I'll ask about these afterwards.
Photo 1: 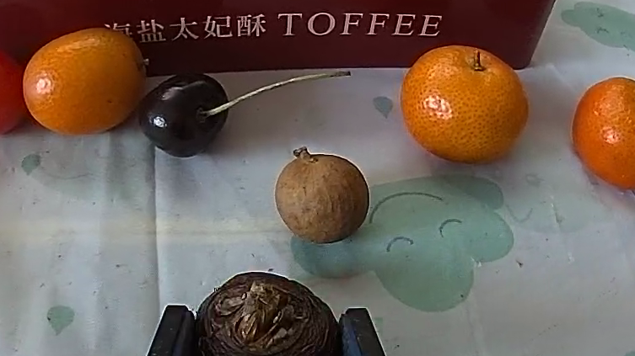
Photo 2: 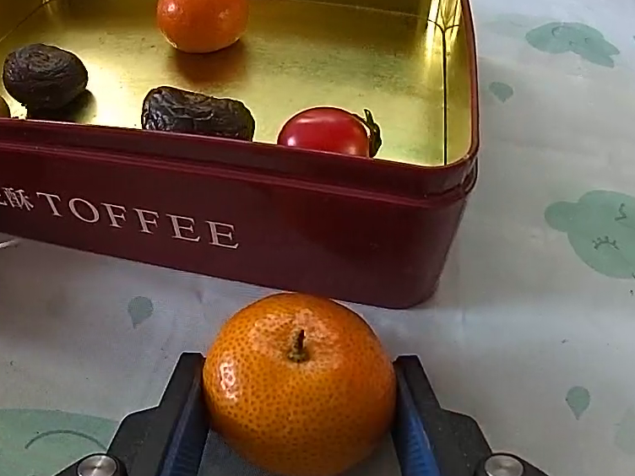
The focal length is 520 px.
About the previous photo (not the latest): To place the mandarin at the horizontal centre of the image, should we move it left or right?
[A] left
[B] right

A

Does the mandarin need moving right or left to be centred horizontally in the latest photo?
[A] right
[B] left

A

